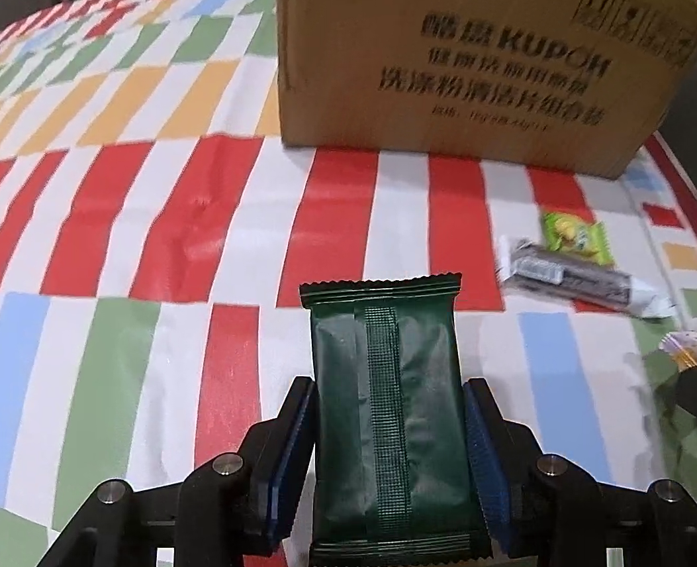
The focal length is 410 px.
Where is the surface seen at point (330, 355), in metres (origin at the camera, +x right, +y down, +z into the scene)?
(-0.005, 0.021, 0.120)

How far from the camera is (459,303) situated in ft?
0.591

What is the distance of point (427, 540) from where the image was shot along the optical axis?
94mm

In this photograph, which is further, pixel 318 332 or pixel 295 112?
pixel 295 112

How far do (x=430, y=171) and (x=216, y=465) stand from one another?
19.5 cm

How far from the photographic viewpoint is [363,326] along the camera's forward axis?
0.122m

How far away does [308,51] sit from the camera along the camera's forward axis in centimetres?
17.1

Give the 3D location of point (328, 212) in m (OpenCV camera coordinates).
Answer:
(-0.010, -0.036, 0.204)

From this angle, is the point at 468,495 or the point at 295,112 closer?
the point at 468,495

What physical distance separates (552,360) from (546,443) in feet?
0.130

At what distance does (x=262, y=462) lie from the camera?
8.1cm

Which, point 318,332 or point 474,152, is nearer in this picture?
point 318,332

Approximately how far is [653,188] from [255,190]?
28.3cm

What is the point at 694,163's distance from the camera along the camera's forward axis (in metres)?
0.480

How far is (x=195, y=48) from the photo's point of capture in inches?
12.03

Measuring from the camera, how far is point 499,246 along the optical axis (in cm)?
19.5

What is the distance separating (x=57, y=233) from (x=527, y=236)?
0.876 ft
